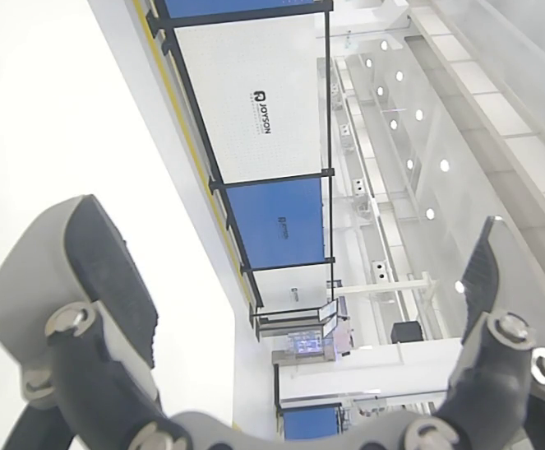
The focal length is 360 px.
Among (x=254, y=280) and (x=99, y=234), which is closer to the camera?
(x=99, y=234)

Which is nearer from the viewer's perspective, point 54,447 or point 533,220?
point 54,447

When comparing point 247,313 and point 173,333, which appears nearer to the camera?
point 173,333

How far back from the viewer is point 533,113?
3.846 metres

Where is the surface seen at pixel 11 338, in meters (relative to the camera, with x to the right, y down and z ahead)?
(-0.057, 0.024, 0.088)

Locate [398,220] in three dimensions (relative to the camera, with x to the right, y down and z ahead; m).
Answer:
(1.972, -0.113, 5.546)

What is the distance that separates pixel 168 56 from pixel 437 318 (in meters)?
4.336

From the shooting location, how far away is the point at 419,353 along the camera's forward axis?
356.2cm

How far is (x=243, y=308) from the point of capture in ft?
9.711

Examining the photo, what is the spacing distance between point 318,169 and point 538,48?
3.304 m

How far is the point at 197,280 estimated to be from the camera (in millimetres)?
707

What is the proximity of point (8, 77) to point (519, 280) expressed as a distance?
30.3 cm

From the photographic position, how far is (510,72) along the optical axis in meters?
3.995

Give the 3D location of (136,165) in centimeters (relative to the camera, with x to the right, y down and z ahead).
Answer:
(-16.3, -7.5, 45.0)

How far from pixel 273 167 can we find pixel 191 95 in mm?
656

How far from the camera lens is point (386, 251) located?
206.76 inches

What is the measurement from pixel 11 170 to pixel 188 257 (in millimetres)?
417

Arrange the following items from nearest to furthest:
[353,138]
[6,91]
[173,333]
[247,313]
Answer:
1. [6,91]
2. [173,333]
3. [247,313]
4. [353,138]

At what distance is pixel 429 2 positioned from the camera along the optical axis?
15.607ft

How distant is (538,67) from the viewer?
363.5cm

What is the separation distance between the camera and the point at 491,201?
14.427ft

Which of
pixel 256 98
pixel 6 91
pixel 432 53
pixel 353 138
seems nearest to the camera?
pixel 6 91

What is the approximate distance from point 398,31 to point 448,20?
5.520ft
